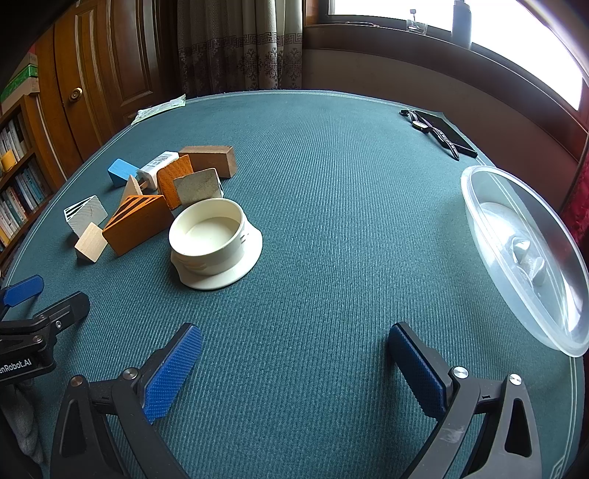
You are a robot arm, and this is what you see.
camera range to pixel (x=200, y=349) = 0.107 meters.
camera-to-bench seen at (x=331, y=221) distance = 0.161 meters.
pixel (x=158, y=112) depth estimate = 0.391 meters.
